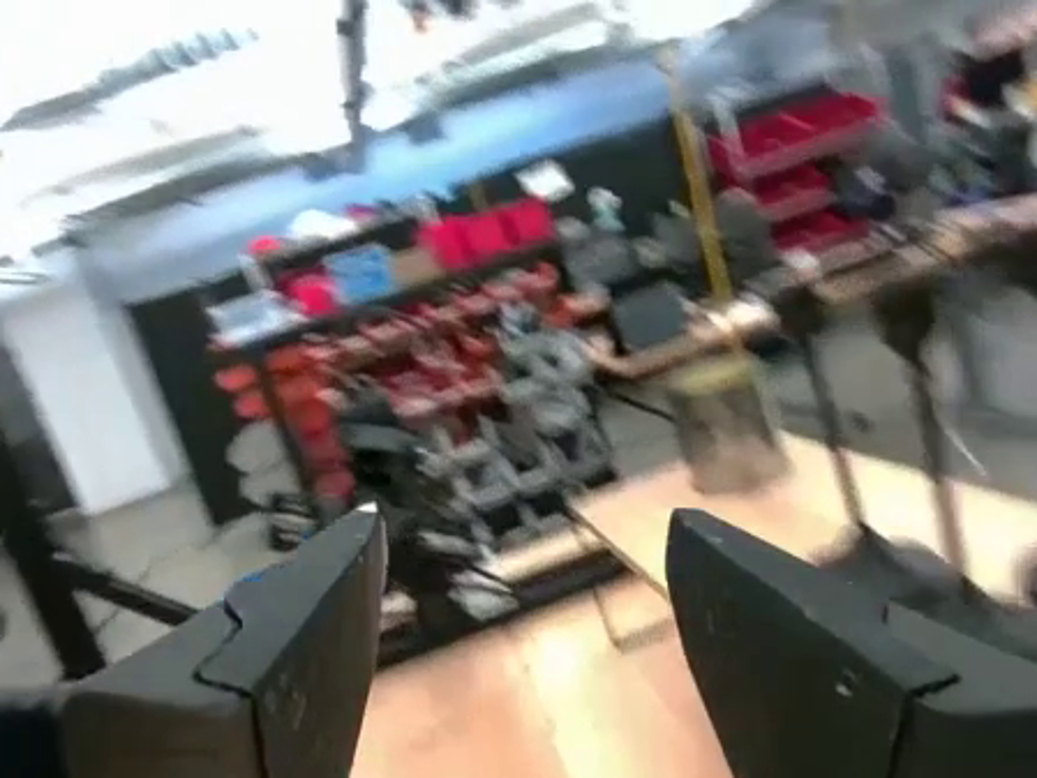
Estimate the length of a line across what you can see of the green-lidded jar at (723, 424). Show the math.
Actual size ≈ 7.3 cm
Opposite edges: (677, 436), (774, 413)
Size in pixels = √((774 − 677)² + (436 − 413)²) = 100 px
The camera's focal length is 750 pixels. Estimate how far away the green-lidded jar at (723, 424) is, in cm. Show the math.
Depth = focal length × actual size ÷ size in pixels = 750 × 7.3 ÷ 100 = 54.8 cm
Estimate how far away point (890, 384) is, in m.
3.345
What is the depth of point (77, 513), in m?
5.027
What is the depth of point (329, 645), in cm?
7.6
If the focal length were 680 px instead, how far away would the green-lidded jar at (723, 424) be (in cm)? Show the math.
Depth = focal length × actual size ÷ size in pixels = 680 × 7.3 ÷ 100 = 49.6 cm
